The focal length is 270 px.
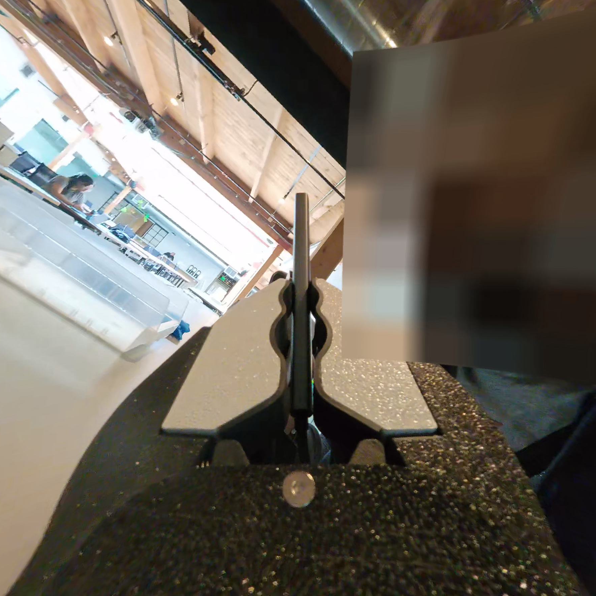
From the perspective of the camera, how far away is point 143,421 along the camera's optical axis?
6.4cm

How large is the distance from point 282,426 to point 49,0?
8411 millimetres

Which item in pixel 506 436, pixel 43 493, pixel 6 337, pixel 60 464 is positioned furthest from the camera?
pixel 6 337

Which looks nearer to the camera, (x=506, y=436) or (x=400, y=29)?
(x=506, y=436)

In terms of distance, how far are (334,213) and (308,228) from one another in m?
5.034

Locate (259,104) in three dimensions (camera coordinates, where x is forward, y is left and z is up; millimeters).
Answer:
(3860, 531, 2664)

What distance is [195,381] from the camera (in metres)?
0.074

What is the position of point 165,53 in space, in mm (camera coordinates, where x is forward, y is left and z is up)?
(4348, 2044, 3754)

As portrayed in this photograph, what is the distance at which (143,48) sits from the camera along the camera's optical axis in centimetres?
445.1

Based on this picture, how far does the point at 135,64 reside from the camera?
4531mm

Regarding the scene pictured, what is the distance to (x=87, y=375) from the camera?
11.30 inches

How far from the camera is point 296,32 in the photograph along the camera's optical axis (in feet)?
6.911

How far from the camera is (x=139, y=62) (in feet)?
15.011

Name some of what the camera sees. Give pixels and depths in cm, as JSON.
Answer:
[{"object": "desk", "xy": [32, 385], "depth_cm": 22.3}]

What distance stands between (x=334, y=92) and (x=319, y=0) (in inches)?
24.12

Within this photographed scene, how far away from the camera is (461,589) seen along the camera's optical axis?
0.037 metres

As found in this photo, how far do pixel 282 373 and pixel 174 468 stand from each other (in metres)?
0.033

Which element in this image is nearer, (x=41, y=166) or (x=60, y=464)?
(x=60, y=464)
